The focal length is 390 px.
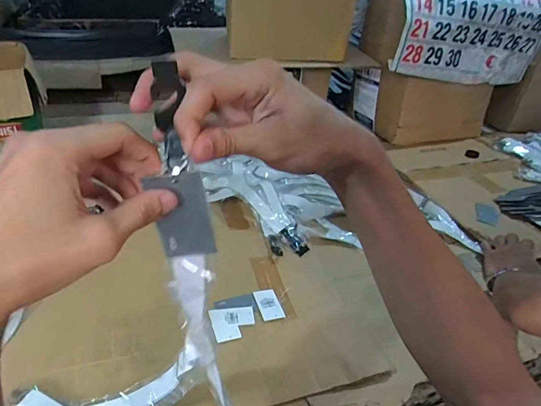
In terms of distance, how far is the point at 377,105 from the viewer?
1334 millimetres

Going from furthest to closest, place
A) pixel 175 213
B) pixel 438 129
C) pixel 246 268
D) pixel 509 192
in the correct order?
pixel 438 129
pixel 509 192
pixel 246 268
pixel 175 213

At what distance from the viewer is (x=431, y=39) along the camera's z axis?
1.130 metres

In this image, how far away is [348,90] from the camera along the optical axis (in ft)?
4.991

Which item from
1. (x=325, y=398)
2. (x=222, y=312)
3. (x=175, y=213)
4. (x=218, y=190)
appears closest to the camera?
(x=175, y=213)

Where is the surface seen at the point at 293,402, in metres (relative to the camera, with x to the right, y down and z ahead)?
(0.033, 0.282, 0.538)

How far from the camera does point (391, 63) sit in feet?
3.781

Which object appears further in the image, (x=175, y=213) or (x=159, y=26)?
(x=159, y=26)

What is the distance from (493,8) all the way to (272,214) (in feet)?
2.855

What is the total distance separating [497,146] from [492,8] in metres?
0.417

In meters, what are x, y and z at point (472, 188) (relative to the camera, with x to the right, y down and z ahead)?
(0.549, -0.036, 1.114)

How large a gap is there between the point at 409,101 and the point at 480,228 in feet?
1.568

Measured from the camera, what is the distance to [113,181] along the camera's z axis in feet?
0.821

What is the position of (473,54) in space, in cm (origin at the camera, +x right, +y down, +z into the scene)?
(58.2, -42.6, 120.2)

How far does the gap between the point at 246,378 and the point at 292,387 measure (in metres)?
0.069

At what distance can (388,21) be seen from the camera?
3.869 feet

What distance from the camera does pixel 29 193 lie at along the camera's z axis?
0.576 ft

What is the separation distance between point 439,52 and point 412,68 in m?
0.086

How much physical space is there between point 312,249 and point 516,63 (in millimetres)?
960

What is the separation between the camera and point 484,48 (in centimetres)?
120.9

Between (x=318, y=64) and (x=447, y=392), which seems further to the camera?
(x=318, y=64)

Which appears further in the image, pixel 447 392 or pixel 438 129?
pixel 438 129

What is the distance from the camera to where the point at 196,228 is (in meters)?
0.261
